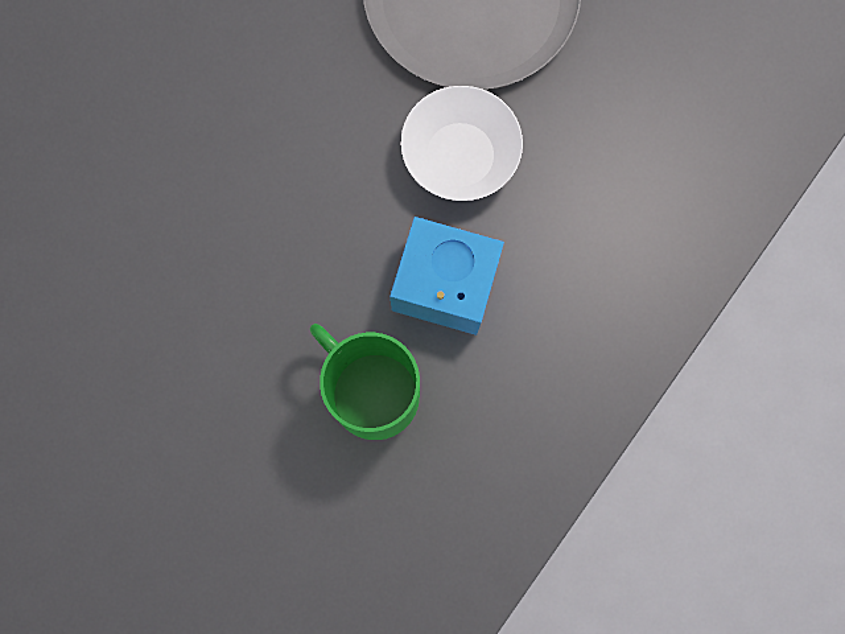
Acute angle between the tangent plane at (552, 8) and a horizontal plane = 1 deg
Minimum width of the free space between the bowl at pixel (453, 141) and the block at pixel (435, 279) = 3.3 centimetres
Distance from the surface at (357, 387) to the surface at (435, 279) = 13.1 centimetres
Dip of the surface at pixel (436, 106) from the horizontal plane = 53 deg
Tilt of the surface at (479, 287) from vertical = 90 deg
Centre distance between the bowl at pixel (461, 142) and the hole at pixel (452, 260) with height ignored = 12.4 centimetres
